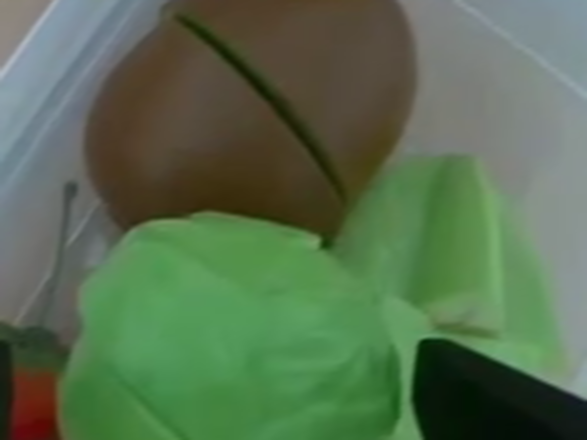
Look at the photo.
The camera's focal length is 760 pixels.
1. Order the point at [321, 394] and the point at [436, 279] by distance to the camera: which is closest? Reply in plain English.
The point at [321, 394] is in front.
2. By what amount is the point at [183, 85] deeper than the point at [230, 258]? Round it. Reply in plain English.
2 cm farther.
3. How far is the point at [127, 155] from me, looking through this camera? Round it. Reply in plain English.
Somewhere near 13 cm.
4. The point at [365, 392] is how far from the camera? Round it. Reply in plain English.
The point at [365, 392] sits about 11 cm away.
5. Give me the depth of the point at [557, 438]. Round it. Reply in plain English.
About 8 cm.
